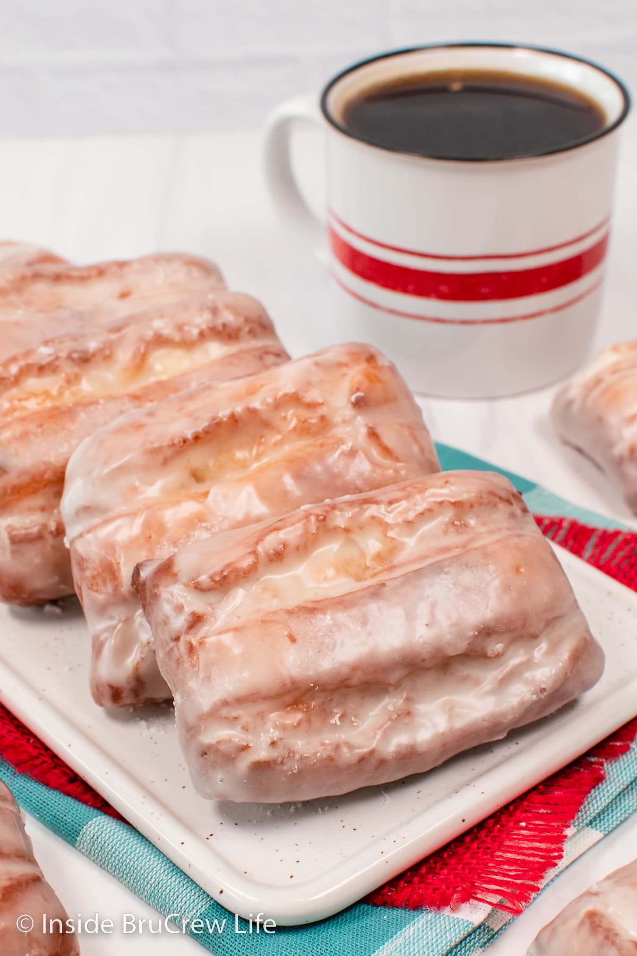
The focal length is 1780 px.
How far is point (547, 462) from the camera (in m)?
0.52
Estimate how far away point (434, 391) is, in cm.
54.2
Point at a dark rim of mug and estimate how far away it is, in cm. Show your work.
Location: (481, 159)
Edges: (321, 101), (627, 107)
Apparent size = √((627 - 321)² + (107 - 101)²) = 306 px
Actual size ≈ 8.7 cm
Depth = focal length · actual size / apparent size = 1780 · 8.7 / 306 = 50.6 cm
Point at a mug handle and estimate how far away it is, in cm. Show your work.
Location: (285, 165)
Edges: (286, 100), (315, 244)
Apparent size = √((315 - 286)² + (244 - 100)²) = 147 px
Actual size ≈ 4.7 cm
Depth = focal length · actual size / apparent size = 1780 · 4.7 / 147 = 56.9 cm
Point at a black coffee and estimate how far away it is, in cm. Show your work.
Location: (474, 114)
Edges: (346, 114), (603, 117)
Apparent size = √((603 - 346)² + (117 - 114)²) = 257 px
Actual size ≈ 7.6 cm
Depth = focal length · actual size / apparent size = 1780 · 7.6 / 257 = 52.6 cm
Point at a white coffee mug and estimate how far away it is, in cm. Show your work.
Location: (461, 230)
Edges: (326, 87), (580, 359)
Apparent size = √((580 - 326)² + (359 - 87)²) = 372 px
Actual size ≈ 10.9 cm
Depth = focal length · actual size / apparent size = 1780 · 10.9 / 372 = 52.2 cm
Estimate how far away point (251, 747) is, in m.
0.38
